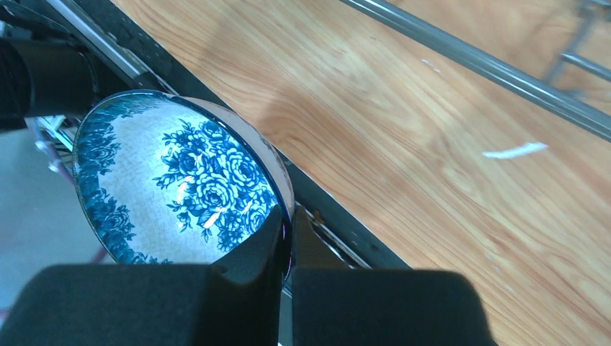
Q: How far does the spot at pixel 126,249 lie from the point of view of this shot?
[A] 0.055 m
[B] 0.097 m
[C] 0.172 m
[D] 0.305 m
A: C
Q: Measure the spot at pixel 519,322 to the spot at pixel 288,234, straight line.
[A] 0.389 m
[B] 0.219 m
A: B
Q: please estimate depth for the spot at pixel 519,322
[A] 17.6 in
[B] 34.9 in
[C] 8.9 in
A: C
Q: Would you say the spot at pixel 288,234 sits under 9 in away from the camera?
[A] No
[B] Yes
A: B
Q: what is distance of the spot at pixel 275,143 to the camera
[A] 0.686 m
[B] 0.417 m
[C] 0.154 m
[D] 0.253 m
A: D
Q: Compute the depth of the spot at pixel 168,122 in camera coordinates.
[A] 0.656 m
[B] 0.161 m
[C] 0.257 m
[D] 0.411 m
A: B
